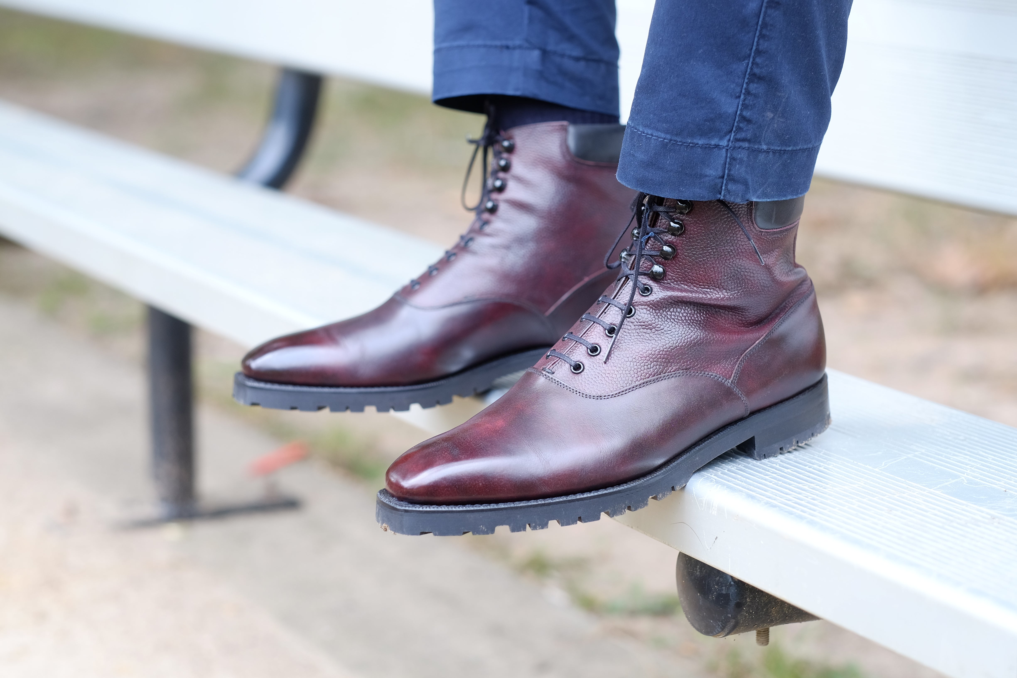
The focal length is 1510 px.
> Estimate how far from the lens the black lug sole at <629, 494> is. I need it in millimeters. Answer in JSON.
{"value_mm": 975}
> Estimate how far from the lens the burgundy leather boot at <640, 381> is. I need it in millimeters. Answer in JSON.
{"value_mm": 1001}
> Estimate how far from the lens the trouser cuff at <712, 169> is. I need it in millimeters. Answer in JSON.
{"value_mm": 983}
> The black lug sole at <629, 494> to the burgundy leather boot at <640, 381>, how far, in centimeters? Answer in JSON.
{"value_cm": 7.7}
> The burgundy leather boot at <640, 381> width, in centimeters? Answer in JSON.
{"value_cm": 12.8}
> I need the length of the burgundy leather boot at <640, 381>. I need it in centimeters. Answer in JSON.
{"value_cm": 31.8}
